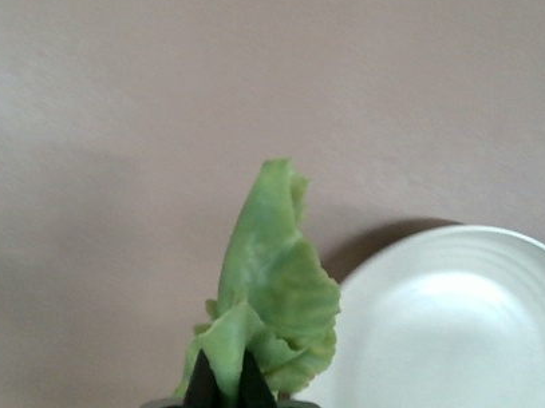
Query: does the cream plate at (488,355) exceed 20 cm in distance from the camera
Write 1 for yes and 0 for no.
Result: 1
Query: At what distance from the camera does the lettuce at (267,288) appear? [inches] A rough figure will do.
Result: 5 in.
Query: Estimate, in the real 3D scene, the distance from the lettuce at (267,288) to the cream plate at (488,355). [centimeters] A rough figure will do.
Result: I get 23 cm.
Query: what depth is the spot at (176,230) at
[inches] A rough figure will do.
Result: Looks like 11 in.
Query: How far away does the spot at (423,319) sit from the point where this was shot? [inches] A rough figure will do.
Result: Approximately 12 in.
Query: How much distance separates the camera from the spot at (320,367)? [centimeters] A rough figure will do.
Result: Maybe 15 cm.
